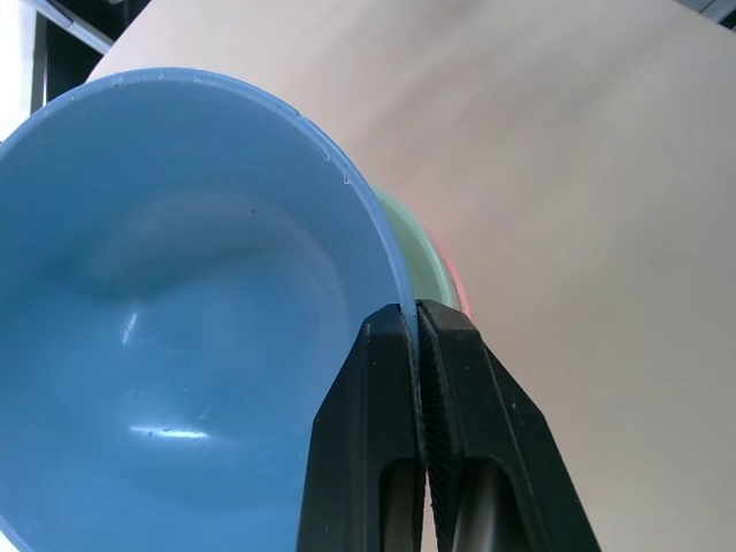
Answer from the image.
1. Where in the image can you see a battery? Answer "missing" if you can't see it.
missing
